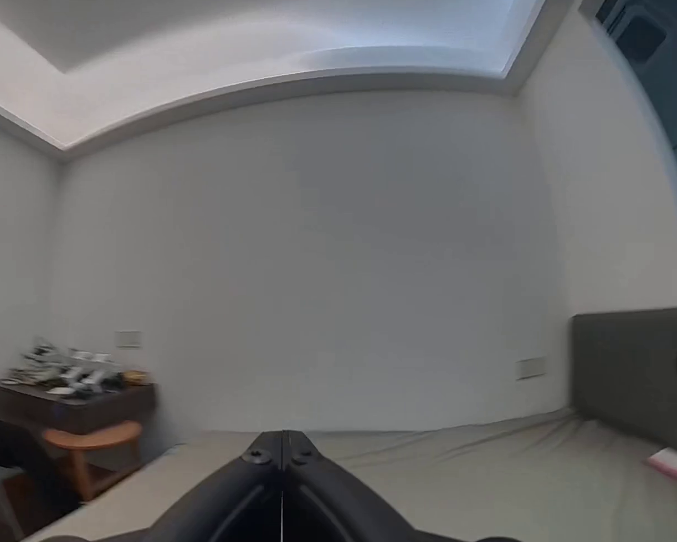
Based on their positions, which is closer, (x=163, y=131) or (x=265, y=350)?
(x=265, y=350)

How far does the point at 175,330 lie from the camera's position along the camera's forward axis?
1.500m

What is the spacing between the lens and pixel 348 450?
1.180 meters

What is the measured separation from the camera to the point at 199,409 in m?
1.430

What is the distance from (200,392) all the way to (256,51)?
2.073 metres

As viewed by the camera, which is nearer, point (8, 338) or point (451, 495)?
point (451, 495)

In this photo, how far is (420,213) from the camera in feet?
5.122

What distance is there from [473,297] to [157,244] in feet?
5.636

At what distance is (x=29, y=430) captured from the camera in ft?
2.345

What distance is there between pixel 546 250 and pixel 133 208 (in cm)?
240.2

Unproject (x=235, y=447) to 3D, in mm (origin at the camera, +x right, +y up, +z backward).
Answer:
(-438, -787, -1197)

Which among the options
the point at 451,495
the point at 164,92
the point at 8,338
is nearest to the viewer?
the point at 451,495

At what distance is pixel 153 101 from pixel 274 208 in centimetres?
121.3

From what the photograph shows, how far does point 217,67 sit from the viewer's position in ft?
5.570

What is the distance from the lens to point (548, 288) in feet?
4.835

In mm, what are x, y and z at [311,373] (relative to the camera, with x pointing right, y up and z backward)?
(-120, -487, -1446)

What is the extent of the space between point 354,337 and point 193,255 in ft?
3.109

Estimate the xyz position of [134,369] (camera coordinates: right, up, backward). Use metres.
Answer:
(-1.131, -0.550, -1.449)

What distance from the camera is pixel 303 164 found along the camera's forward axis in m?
1.627

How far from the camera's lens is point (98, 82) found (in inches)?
57.98

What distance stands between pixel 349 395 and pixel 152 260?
129.9 centimetres

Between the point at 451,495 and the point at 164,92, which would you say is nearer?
the point at 451,495

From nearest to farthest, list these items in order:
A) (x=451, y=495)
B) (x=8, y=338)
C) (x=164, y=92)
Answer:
(x=451, y=495)
(x=8, y=338)
(x=164, y=92)
